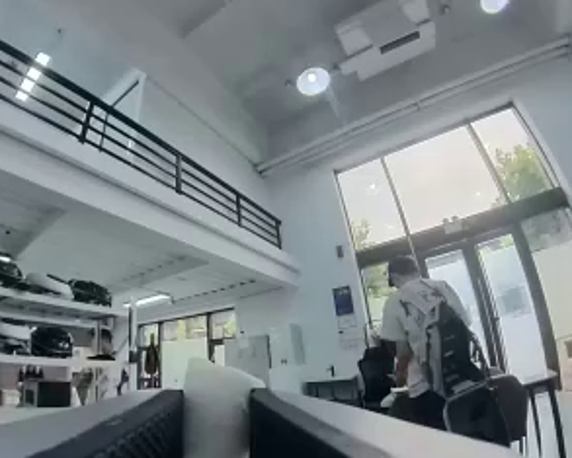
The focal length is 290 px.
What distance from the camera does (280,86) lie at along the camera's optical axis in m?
5.36

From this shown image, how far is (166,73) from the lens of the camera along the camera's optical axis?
397.4 cm

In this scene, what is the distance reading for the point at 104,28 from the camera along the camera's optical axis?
3145 millimetres

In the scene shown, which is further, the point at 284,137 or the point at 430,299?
the point at 284,137

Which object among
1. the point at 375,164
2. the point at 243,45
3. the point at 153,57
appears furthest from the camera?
the point at 375,164

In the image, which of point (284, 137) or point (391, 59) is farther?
point (284, 137)

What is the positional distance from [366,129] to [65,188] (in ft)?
15.47

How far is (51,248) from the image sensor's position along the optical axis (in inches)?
112.48

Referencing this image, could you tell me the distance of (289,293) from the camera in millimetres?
5070

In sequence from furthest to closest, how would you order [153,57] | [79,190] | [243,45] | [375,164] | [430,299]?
[375,164] → [243,45] → [153,57] → [79,190] → [430,299]

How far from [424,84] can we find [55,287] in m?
5.81

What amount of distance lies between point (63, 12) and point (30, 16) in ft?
2.23

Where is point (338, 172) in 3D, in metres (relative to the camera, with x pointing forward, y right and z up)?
(5.610, 1.004, 1.064)

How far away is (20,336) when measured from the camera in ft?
4.32

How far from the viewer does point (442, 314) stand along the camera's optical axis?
4.657 ft

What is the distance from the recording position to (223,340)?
5.49m

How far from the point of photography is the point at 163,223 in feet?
8.84

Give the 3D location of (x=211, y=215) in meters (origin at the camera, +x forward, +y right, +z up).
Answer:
(3.317, -0.850, 0.164)

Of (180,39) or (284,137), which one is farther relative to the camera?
(284,137)

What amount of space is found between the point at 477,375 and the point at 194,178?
3.47 metres

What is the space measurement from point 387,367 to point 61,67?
6625 millimetres

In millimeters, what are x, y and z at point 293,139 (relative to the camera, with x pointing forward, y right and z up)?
(5878, 185, 1803)

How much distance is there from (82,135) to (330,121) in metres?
4.46
